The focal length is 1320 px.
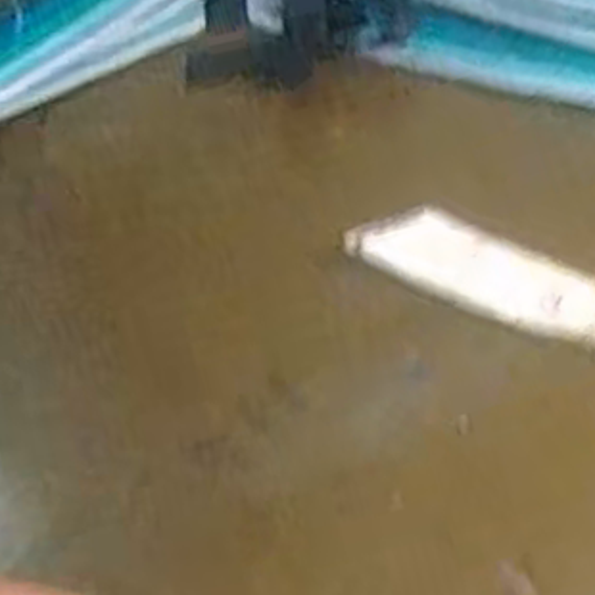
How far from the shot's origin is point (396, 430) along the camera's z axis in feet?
1.41

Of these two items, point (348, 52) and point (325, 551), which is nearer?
point (325, 551)

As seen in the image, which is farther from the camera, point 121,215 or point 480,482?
point 121,215

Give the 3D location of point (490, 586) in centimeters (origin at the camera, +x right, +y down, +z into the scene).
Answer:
(5.8, 8.6, 40.5)

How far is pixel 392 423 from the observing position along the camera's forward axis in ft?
1.41

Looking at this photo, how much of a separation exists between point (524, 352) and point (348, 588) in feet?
0.31

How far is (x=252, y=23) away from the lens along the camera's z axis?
54.5 cm

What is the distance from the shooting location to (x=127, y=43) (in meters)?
0.54

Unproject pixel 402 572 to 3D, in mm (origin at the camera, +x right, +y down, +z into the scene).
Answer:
(32, 83, 411)

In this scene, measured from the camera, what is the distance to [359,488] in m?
0.42

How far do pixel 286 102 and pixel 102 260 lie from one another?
0.09 m

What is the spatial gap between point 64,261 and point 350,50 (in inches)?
5.51

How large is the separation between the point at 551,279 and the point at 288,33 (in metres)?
0.16

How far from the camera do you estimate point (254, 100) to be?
20.62 inches

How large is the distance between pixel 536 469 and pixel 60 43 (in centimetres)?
25.6

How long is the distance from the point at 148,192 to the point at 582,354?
18.0 centimetres

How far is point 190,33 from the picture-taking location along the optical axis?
0.55m

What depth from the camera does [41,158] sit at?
520 millimetres

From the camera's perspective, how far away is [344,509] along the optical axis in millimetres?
421

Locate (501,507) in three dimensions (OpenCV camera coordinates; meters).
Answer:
(0.063, 0.064, 0.413)
